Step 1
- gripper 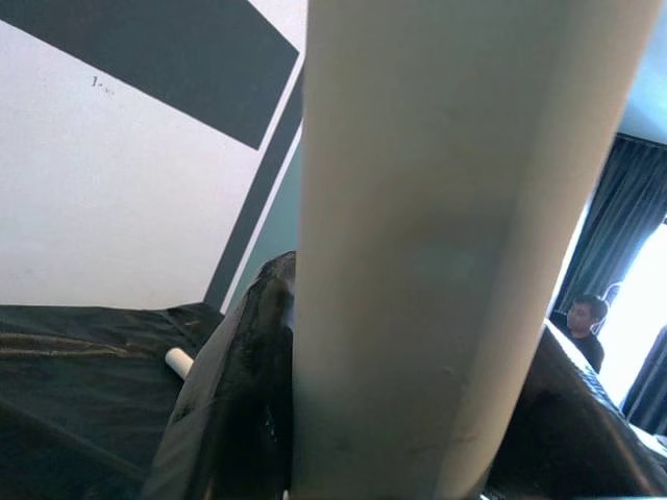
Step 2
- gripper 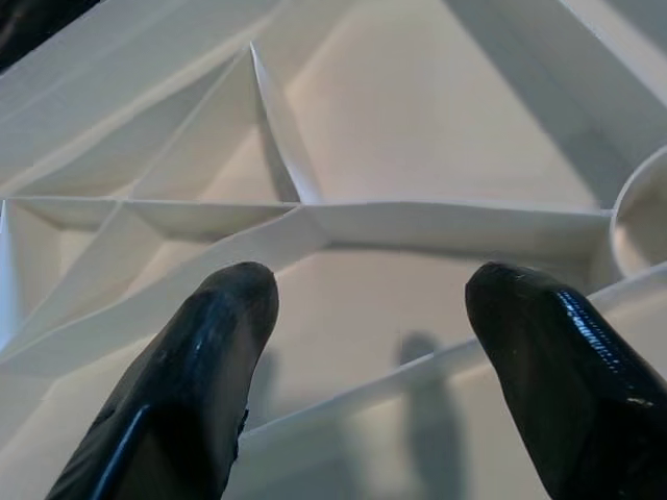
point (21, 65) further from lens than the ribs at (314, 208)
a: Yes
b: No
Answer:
a: Yes
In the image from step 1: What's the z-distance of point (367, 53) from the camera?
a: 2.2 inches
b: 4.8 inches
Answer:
a: 2.2 inches
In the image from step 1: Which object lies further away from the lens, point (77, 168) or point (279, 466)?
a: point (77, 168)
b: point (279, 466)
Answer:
a: point (77, 168)
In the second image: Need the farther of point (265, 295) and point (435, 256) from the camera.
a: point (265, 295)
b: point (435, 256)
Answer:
b: point (435, 256)
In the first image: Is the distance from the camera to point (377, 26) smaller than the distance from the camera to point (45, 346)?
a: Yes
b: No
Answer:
a: Yes
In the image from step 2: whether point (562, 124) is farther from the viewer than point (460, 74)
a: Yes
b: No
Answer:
b: No
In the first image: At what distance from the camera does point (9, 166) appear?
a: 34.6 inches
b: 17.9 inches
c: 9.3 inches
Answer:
b: 17.9 inches
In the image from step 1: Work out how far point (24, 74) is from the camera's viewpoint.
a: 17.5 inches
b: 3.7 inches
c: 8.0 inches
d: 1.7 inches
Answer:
a: 17.5 inches
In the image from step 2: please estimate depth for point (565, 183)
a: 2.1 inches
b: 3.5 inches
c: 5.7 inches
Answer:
c: 5.7 inches
